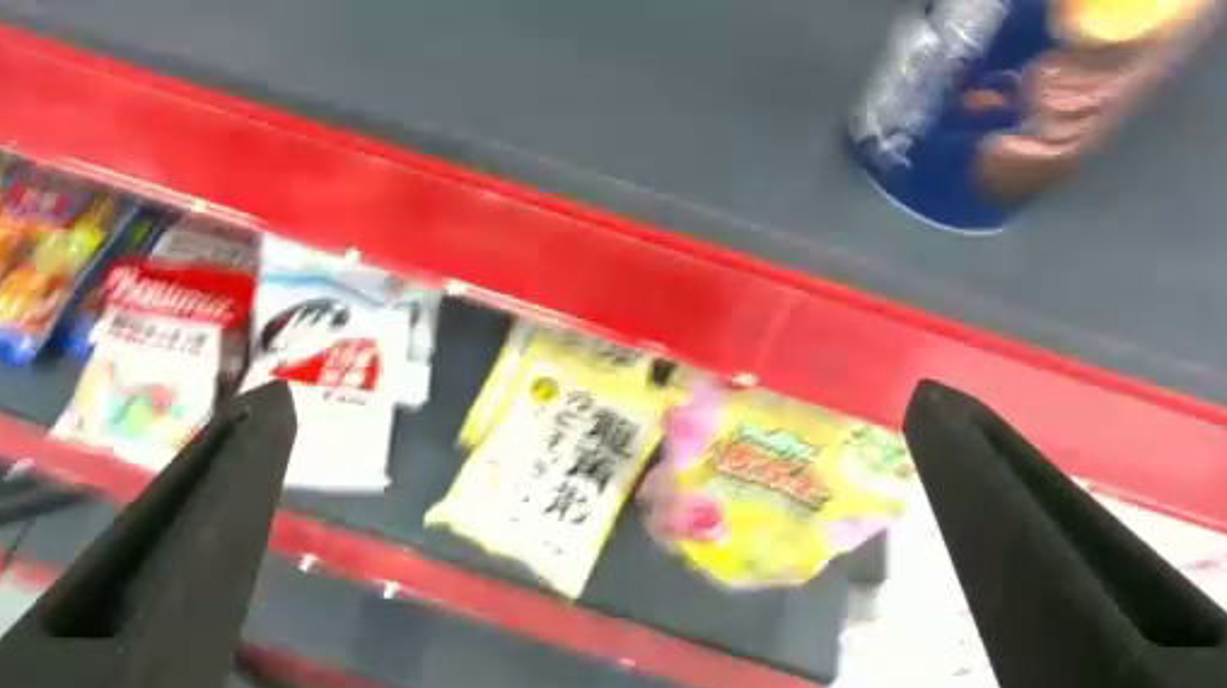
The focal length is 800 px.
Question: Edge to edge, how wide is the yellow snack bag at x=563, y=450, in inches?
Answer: 4.8 in

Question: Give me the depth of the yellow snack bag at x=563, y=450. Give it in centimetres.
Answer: 63.0 cm

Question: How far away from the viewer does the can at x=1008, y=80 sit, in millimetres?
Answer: 204 mm

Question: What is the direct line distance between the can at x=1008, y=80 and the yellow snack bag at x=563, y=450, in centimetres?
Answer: 44.9 cm

